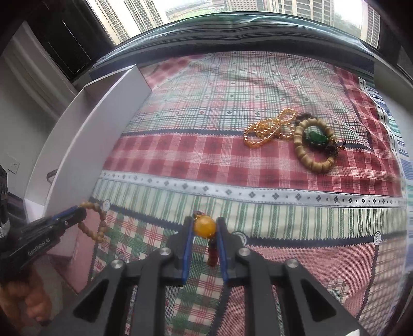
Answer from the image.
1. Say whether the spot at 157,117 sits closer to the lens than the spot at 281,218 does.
nope
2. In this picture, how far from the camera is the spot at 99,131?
That's 27.2 cm.
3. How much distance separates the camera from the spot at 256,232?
Its depth is about 18.6 cm.
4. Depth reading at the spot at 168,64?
I'd say 40.7 cm.
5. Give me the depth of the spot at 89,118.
23.8 cm, roughly.
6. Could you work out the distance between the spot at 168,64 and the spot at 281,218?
approx 52.1 cm
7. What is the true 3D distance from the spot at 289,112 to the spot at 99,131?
Roughly 37.9 cm.
